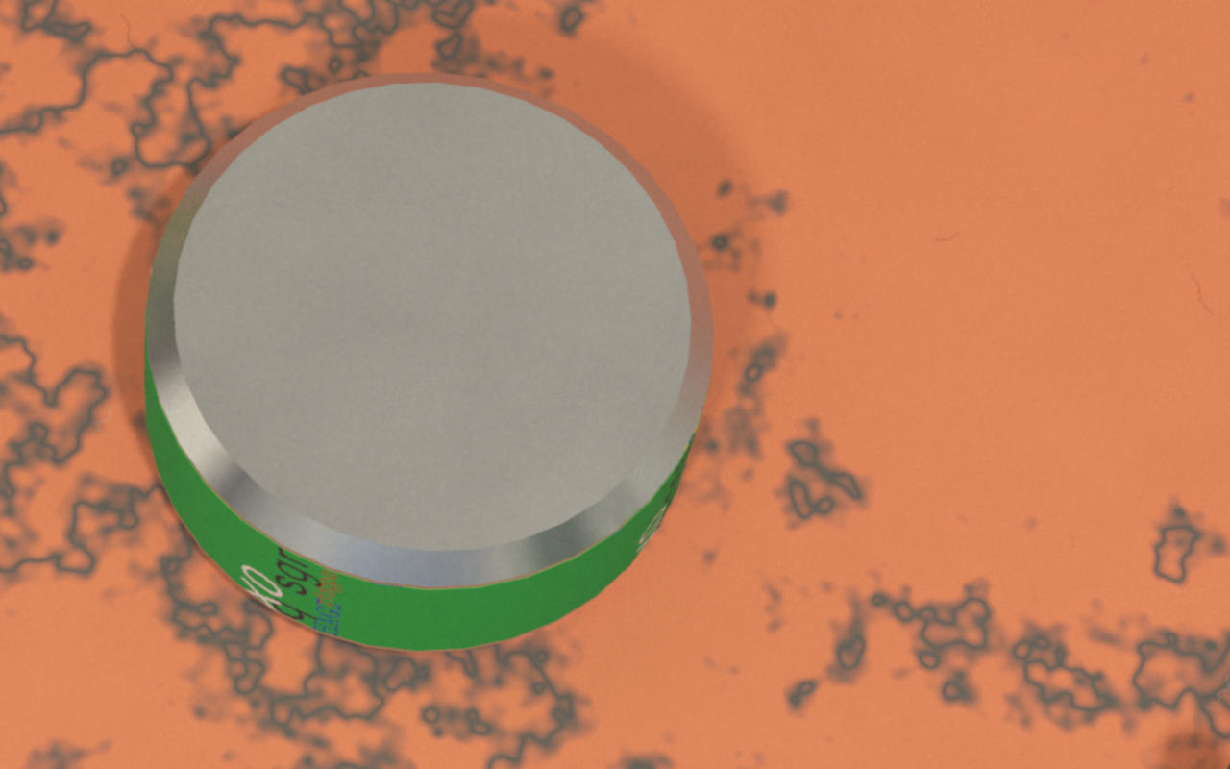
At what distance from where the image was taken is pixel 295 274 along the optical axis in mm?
600

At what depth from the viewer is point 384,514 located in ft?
1.921

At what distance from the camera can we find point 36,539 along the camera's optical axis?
2.019ft

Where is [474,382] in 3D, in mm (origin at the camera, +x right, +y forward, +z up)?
(-21, 596, 0)

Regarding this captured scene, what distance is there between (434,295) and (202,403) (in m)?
0.039

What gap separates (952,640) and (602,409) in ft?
0.233

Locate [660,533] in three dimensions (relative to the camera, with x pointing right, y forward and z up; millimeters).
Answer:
(7, 627, -23)

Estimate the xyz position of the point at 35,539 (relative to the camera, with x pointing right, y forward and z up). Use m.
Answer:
(-0.088, 0.615, -0.024)

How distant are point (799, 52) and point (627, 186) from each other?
6.5cm

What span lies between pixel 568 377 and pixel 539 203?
0.095 feet

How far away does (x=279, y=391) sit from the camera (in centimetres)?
59.2

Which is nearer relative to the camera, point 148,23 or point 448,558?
point 448,558

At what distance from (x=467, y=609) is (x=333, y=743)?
0.031 meters

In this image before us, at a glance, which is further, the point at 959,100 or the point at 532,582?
the point at 959,100

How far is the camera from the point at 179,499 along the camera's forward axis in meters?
0.609

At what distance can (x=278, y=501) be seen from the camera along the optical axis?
23.03 inches

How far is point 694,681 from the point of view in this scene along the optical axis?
0.618 meters

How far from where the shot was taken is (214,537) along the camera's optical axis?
60.4cm

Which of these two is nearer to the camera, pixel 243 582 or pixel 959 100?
pixel 243 582

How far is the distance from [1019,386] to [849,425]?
0.029m

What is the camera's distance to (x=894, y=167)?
659mm
